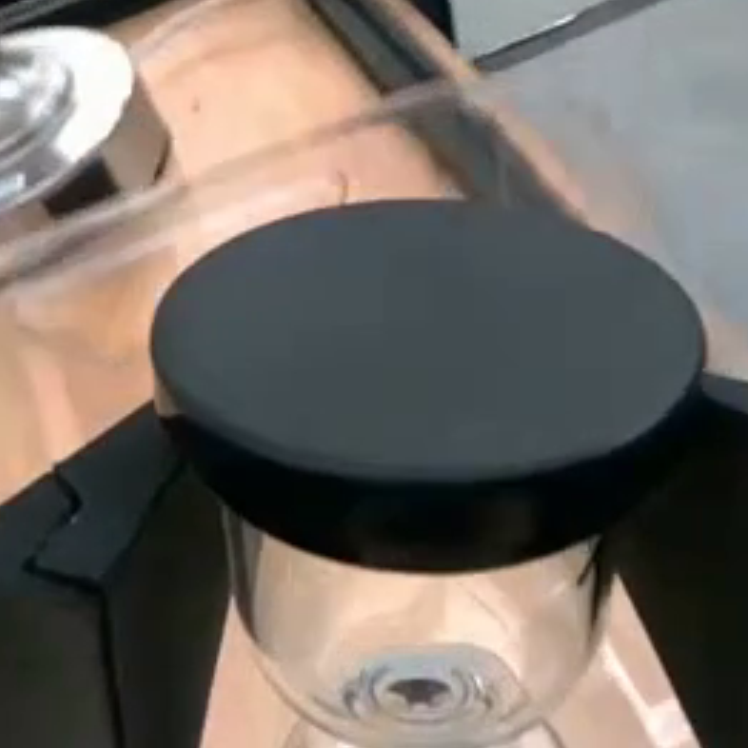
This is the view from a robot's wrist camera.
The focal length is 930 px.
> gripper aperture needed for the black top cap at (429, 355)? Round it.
0.04 meters
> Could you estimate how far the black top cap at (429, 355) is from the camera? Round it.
0.08 meters
